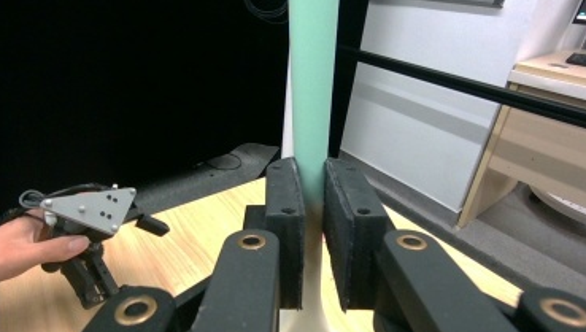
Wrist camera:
Okay, pixel [516, 131] versus the teal handle at pixel [313, 77]: which one's closer to the camera?
=> the teal handle at pixel [313, 77]
Range to pixel [191, 56]?
=> approx. 1.37 m
I need the depth offset of pixel [308, 328] relative to pixel [458, 278], please.
=> approx. 0.08 m
I'd like to know the distance between the teal handle at pixel [313, 77] and pixel [547, 5].
=> approx. 1.51 m
